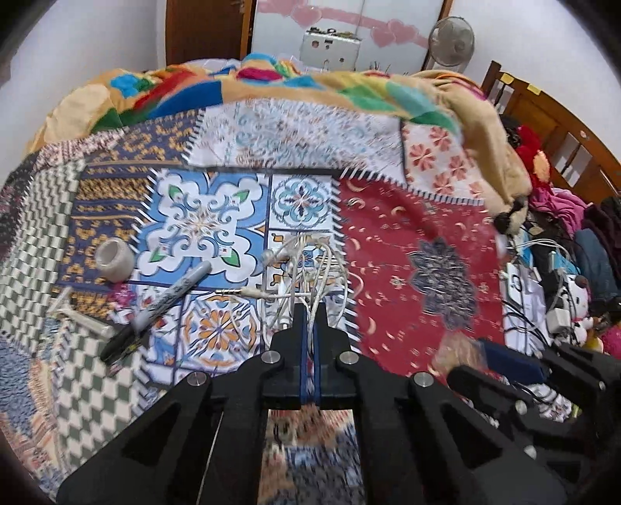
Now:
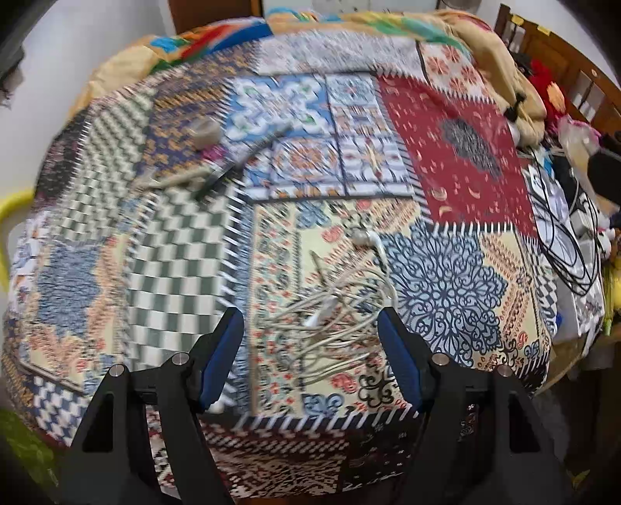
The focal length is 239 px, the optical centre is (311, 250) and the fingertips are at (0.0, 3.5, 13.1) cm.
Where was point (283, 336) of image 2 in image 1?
out of view
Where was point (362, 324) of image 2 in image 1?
out of view
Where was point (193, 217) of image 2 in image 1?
[102, 381]
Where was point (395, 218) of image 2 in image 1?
[320, 428]
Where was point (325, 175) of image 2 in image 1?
[238, 362]
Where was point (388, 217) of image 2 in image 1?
[311, 426]
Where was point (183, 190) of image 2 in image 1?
[91, 337]
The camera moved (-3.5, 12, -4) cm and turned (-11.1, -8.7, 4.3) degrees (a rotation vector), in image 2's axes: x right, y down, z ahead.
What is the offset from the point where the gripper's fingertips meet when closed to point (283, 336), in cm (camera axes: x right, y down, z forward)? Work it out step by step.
In image 1: out of view, so can't triangulate
Estimated depth ≈ 15.1 cm
Right of the camera ≈ -1.8 cm
Down from the camera ≈ 5.7 cm
From the fingertips = (right, down, depth) - fingertips = (-1.8, 5.7, 15.1) - (0.0, 3.5, 13.1) = (-1.8, 2.2, 2.0) cm
Between the fingers? no
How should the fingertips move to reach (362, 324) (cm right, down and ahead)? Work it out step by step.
In image 1: out of view, so can't triangulate
Estimated depth ≈ 15.4 cm
Right of the camera ≈ 3.5 cm
Down from the camera ≈ 5.0 cm
From the fingertips = (right, down, depth) - fingertips = (3.5, 5.0, 15.4) - (0.0, 3.5, 13.1) = (3.5, 1.5, 2.3) cm
Between the fingers? no
